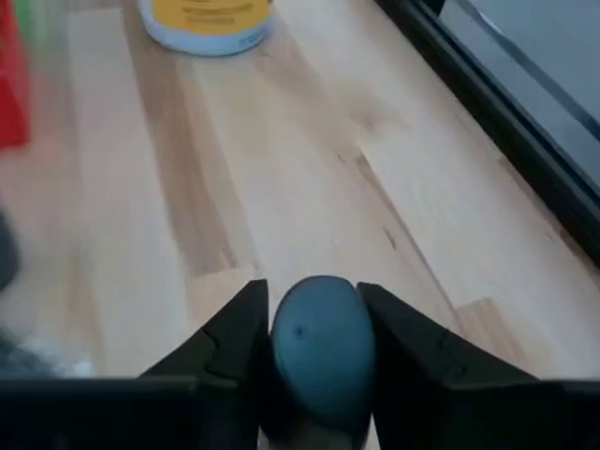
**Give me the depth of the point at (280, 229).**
Approximately 23.3 cm.

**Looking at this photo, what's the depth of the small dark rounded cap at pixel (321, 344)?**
7.2 cm, roughly.

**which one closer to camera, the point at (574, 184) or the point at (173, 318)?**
The point at (173, 318).

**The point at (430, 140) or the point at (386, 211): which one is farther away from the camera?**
The point at (430, 140) sits farther back.

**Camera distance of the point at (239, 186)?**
Around 24.7 cm.

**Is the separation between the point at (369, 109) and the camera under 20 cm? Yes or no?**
no

